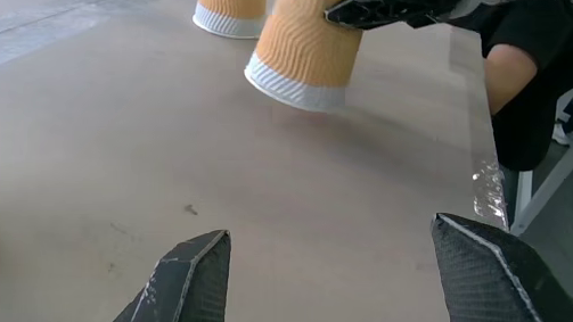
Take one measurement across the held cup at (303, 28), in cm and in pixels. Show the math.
Actual span ≈ 6.3 cm
Edge pixels: (269, 15), (358, 51)
Span in the image = √((358 − 269)² + (51 − 15)²) = 96 px
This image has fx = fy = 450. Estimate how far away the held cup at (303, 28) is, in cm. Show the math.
Distance = focal length × actual span / span in the image = 450 × 6.3 / 96 = 29.5 cm
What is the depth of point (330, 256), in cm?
22.8
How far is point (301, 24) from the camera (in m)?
0.28
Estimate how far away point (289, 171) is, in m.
0.28
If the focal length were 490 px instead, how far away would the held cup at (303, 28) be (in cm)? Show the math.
Distance = focal length × actual span / span in the image = 490 × 6.3 / 96 = 32.2 cm
